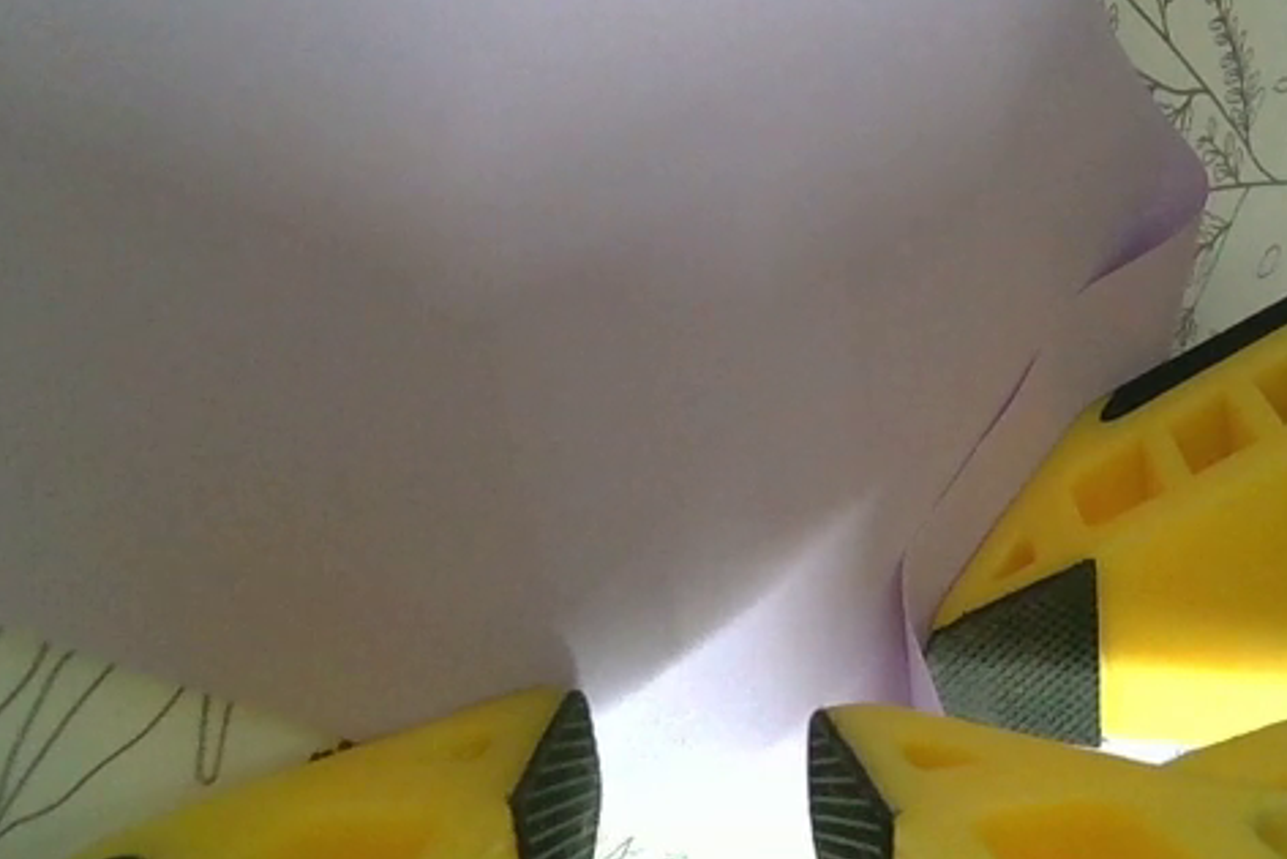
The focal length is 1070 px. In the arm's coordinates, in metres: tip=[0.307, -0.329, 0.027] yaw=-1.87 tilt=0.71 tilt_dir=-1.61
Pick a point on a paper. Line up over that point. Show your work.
Paper: pixel (475, 197)
Where the gripper would land: (744, 736)
Gap right in the picture ≈ -0.017 m
Gap up in the picture ≈ 0.049 m
Picture right, in the arm's axes = (cos(yaw), sin(yaw)) = (cos(-1.87), sin(-1.87)) = (-0.295, -0.956)
Picture up, in the arm's axes = (-sin(yaw), cos(yaw)) = (0.956, -0.295)
Move = gap right · picture right + gap up · picture up = -0.017 · (-0.295, -0.956) + 0.049 · (0.956, -0.295) = (0.052, 0.002) m
Target = tip + move = (0.307, -0.329) + (0.052, 0.002) = (0.359, -0.327) m
Length of the move = √(0.052² + 0.002²) = 0.052 m
Lined up before moving (within 0.02 m)? 0.052 ≥ 0.02, so no
